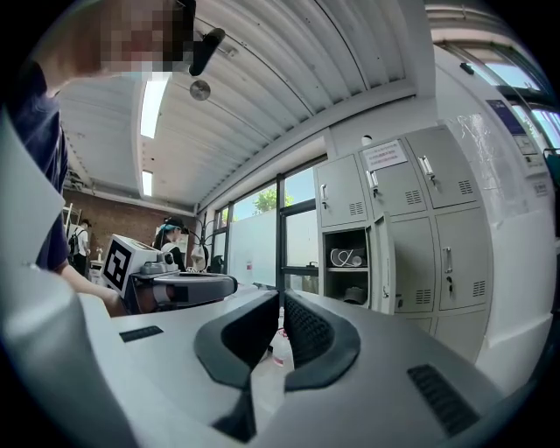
What's farther from the viewpoint: pixel (188, 281) or pixel (217, 142)?
Pixel (217, 142)
Camera-to-pixel (216, 145) range? Report lengths in centimetres. Round it.
185 centimeters
Please give distance of pixel (217, 142) from pixel (188, 281). Report lengths in centimetres. Round it.
234 centimeters
